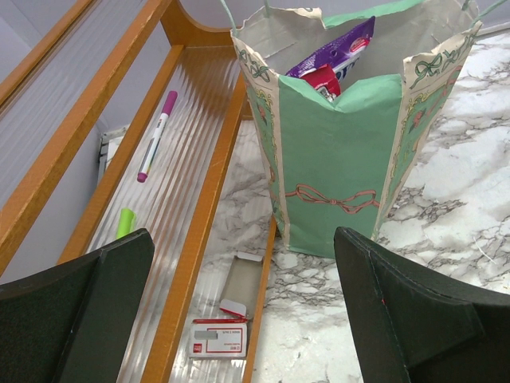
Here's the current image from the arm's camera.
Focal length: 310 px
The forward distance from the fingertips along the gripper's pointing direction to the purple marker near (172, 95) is 0.28m.
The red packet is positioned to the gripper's right.
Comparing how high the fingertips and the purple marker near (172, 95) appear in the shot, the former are lower.
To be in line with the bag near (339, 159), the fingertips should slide 0.08m right.
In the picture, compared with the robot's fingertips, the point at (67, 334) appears lower.
